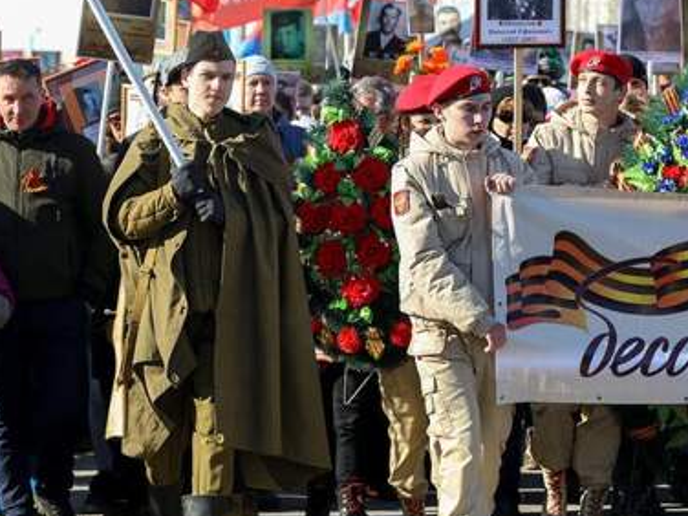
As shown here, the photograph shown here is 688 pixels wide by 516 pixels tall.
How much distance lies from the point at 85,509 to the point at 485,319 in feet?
11.9

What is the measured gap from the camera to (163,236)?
8.84 m

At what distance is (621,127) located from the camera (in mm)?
10189

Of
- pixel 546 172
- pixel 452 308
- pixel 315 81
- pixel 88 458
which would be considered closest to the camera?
pixel 452 308

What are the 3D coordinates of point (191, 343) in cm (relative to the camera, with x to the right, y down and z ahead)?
(-64, 36, 880)

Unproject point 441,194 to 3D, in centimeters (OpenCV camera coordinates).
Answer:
(40, -26, 857)

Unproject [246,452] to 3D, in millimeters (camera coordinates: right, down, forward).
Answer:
(-415, 826, 8922)

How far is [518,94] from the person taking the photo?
33.2 feet

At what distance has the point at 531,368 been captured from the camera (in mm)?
8844

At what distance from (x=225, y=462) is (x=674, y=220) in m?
2.20

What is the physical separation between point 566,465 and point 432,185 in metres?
1.97

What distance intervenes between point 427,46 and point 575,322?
18.0ft

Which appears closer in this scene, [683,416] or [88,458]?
[683,416]

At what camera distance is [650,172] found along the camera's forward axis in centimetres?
972

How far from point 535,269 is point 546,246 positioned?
0.12 meters

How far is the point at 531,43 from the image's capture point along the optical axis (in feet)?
35.4

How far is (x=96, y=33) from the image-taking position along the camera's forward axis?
12352 mm

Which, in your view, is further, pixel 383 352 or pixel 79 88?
pixel 79 88

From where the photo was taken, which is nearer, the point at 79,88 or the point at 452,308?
the point at 452,308

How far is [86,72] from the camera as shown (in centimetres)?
1371

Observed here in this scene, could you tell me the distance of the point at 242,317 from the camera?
29.0 feet

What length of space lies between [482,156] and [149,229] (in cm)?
142

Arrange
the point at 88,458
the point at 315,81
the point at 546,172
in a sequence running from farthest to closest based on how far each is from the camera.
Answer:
1. the point at 315,81
2. the point at 88,458
3. the point at 546,172
